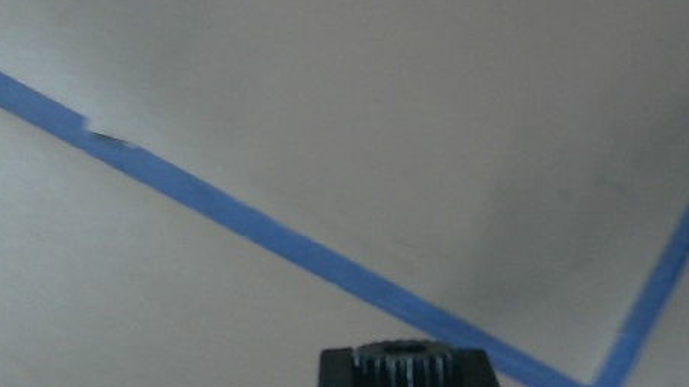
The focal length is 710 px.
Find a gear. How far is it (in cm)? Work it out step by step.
Pixel: (406, 375)
Opposite edges: (355, 380), (453, 380)
Size in the image = 453 - 355 = 98 px
Actual size ≈ 2.0 cm
Depth = focal length × actual size / size in the image = 710 × 2.0 / 98 = 14.5 cm
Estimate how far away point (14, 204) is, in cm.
22.5
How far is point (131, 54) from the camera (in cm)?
22.4
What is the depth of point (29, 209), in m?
0.226
